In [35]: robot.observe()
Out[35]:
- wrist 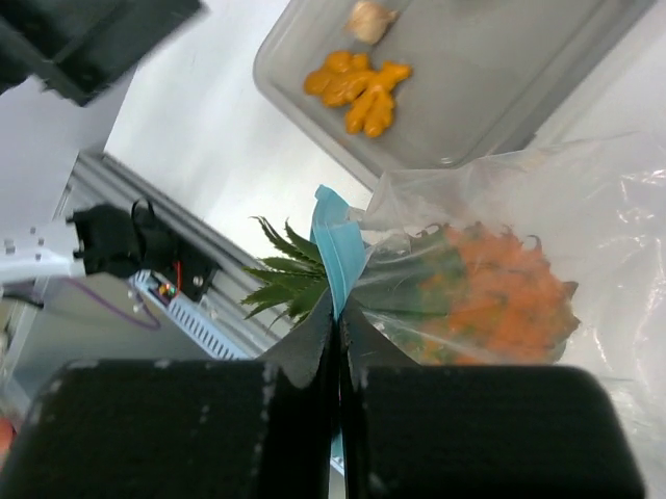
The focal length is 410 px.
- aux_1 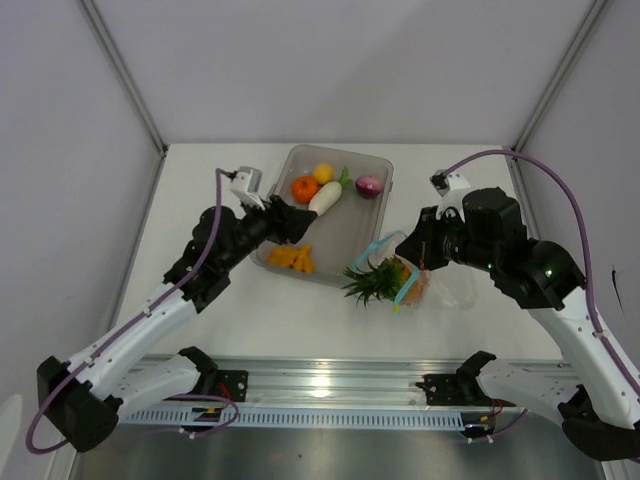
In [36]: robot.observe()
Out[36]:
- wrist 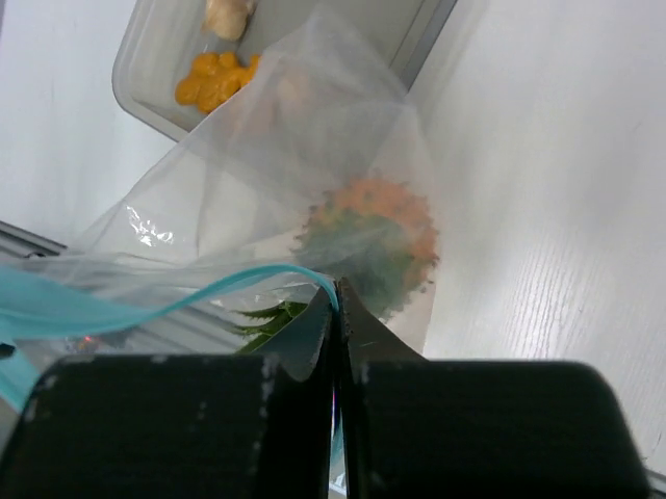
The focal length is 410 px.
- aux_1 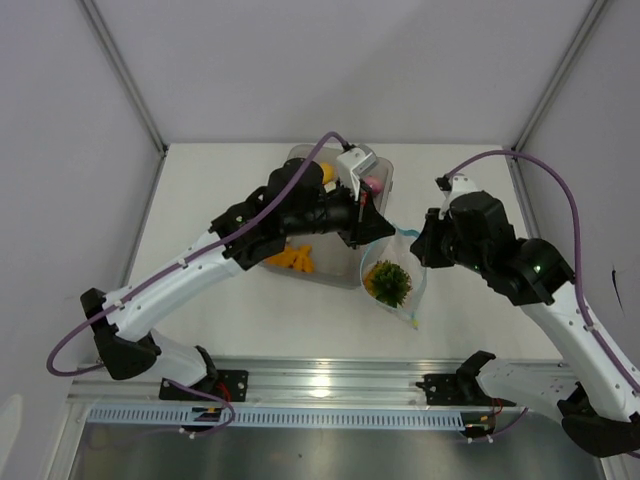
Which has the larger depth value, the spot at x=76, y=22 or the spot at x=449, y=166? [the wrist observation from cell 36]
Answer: spot at x=76, y=22
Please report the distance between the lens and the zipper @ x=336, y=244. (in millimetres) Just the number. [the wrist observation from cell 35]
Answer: 131
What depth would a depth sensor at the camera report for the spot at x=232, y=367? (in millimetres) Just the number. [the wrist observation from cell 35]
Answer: 33
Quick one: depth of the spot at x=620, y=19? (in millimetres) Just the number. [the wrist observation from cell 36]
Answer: 372
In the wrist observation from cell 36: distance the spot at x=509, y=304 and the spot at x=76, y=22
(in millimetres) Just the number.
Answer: 687
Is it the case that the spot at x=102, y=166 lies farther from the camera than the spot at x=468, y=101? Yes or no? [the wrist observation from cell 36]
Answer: yes
